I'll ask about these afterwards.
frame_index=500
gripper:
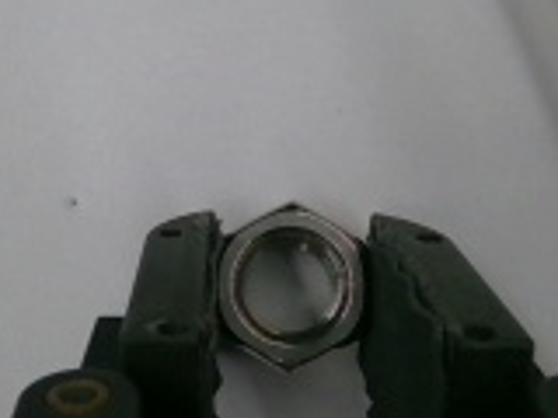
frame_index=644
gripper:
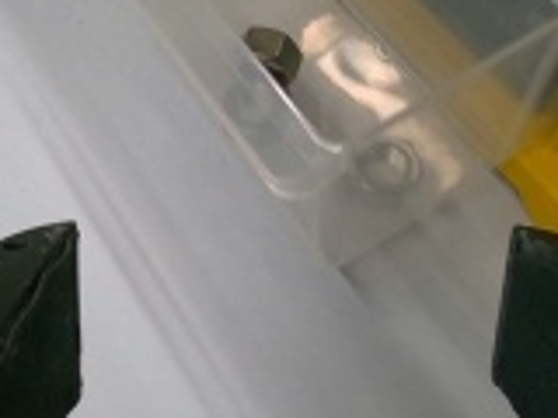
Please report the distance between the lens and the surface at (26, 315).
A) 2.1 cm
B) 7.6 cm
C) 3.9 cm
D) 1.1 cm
B) 7.6 cm
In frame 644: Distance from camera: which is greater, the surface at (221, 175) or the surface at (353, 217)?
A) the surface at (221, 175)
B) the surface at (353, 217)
A) the surface at (221, 175)
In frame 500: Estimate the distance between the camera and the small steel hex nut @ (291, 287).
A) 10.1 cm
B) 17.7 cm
A) 10.1 cm
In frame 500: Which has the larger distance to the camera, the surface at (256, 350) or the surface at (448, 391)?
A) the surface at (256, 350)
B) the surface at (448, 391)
A) the surface at (256, 350)
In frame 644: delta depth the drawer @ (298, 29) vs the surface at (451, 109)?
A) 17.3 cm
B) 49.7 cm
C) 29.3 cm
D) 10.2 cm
D) 10.2 cm
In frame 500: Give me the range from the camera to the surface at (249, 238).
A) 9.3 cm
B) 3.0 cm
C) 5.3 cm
A) 9.3 cm
